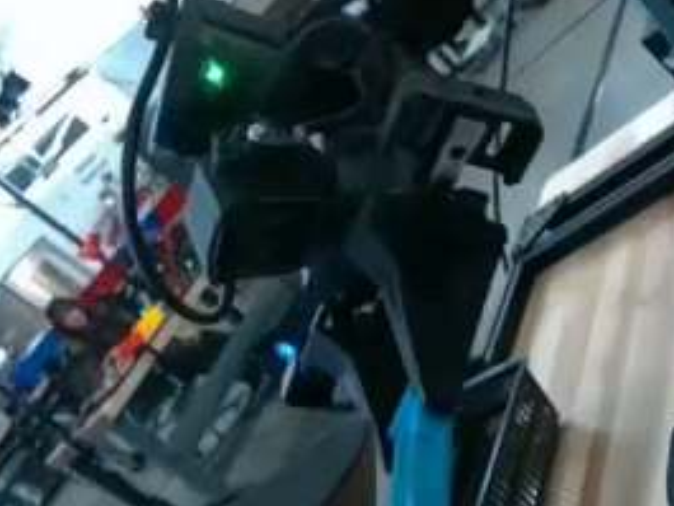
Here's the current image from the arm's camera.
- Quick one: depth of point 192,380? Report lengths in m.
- 3.817 meters
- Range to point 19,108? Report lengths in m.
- 5.186 meters
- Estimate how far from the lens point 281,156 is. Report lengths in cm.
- 36.1 centimeters
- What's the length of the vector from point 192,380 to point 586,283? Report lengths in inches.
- 129.3 inches
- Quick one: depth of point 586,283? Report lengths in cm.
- 69.3 centimeters
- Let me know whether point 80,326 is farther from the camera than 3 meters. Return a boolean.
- True
